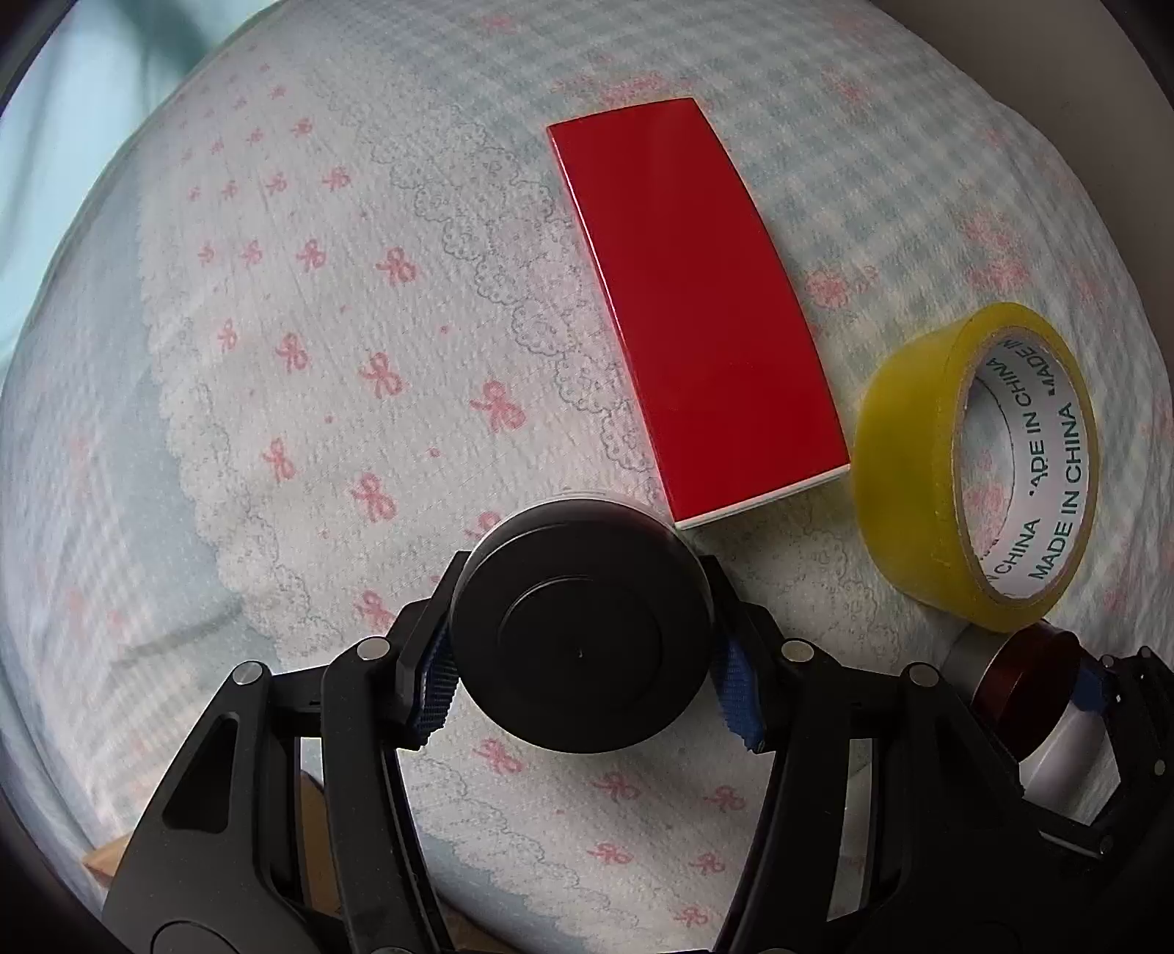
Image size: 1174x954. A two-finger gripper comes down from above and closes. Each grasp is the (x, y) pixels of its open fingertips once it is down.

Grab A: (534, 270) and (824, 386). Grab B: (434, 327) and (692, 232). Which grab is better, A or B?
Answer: A

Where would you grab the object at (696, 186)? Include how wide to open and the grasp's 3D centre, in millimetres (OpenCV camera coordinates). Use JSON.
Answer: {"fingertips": [[516, 244], [817, 329]], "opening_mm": 88, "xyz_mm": [22, -46, 115]}

